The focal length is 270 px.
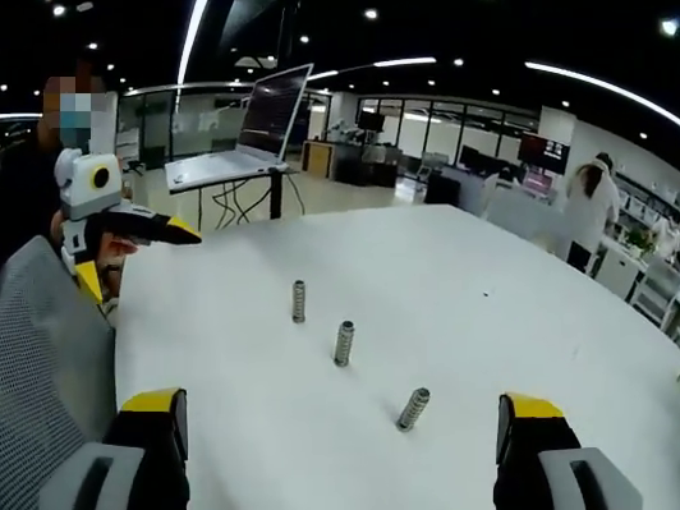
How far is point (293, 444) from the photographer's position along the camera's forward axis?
191 millimetres

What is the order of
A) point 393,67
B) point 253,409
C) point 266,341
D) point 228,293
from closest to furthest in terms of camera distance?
point 253,409, point 266,341, point 228,293, point 393,67

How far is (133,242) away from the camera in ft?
0.899

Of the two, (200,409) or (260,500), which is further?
(200,409)

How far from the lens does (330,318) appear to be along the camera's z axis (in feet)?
1.177

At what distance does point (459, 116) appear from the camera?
5.017 m

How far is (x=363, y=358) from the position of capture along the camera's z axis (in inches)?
11.73

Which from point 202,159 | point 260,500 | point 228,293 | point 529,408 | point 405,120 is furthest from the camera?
point 405,120

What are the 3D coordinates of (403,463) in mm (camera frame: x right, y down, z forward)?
(57, 181, 181)

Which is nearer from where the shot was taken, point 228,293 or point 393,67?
point 228,293

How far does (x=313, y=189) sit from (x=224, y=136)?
109.08 inches

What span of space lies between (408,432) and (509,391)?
15.3cm

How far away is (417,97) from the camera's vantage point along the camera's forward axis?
209.59 inches

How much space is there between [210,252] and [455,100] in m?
6.287

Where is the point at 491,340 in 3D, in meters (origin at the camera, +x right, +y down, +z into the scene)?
(0.228, 0.123, 0.344)

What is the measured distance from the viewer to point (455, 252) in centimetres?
64.3

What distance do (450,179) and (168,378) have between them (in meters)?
4.633

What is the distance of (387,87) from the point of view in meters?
5.494

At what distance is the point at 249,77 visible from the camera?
4910 mm

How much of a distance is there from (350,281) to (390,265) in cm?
11.4

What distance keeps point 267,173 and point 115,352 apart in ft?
1.482

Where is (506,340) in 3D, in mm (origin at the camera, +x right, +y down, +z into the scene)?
(259, 126, 346)
